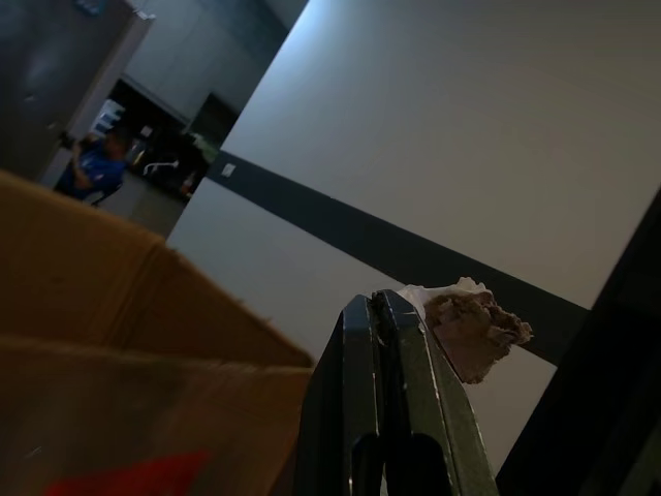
camera-to-spot at (248, 341) minus camera-to-tissue at (471, 331) (metres)? No need to be exact. Around 0.31 m deeper.
Let me know the depth of the spot at (486, 298). Use metres. No need to be exact. About 0.12 m.
Need to know the nearer one: the spot at (226, 331) or the spot at (419, 386). The spot at (419, 386), by the look of it.
From the camera, how far is the spot at (135, 343) (metres)? No need to be exact. Looks like 0.48 m.
What is the distance between the camera and the spot at (407, 413) (metres)? No need to be exact. About 0.06 m from the camera.
